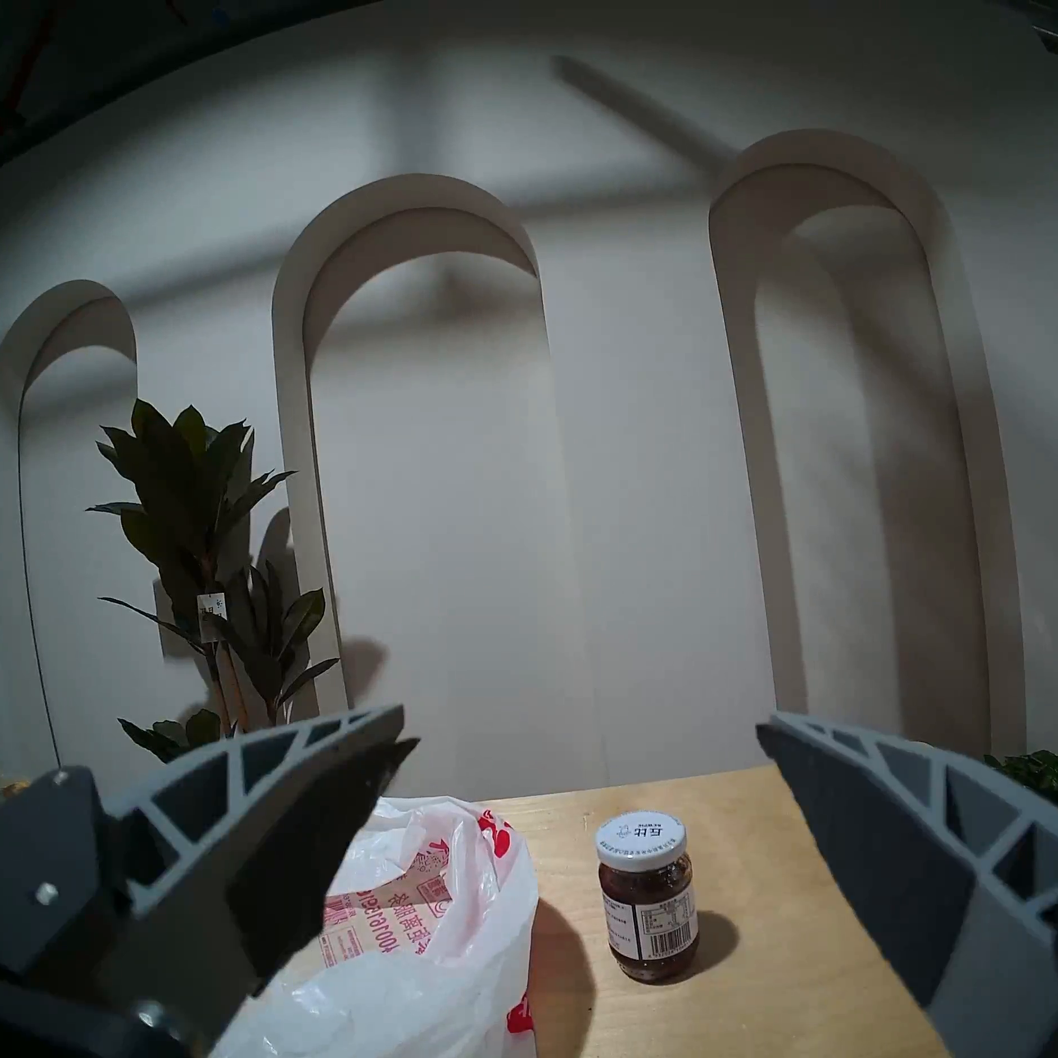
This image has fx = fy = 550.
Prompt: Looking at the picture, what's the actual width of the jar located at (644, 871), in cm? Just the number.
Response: 5.4

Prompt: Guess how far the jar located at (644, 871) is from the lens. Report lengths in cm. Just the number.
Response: 30.5

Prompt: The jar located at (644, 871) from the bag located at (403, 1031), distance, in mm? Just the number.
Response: 153

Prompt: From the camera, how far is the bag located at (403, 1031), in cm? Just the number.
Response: 20.3

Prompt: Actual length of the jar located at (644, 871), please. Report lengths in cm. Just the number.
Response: 10.3

